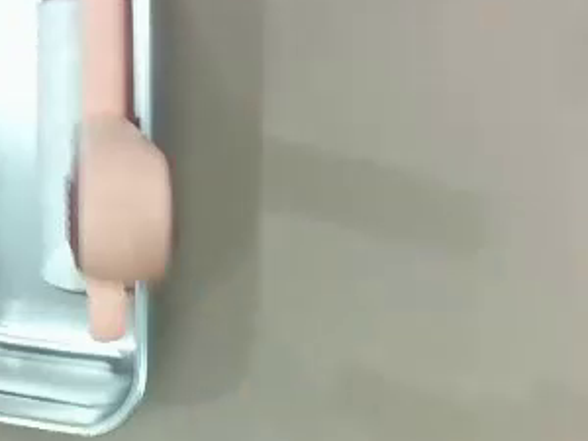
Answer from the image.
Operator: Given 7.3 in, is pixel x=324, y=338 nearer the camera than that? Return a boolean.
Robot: false
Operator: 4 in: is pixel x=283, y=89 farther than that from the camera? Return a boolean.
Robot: true
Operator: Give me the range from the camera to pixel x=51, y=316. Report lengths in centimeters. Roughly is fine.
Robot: I'd say 29 cm.
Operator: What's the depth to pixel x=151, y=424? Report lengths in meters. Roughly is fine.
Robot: 0.30 m.
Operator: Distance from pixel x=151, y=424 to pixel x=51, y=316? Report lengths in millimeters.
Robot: 64 mm
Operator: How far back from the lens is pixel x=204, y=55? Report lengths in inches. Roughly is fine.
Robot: Close to 10 in.
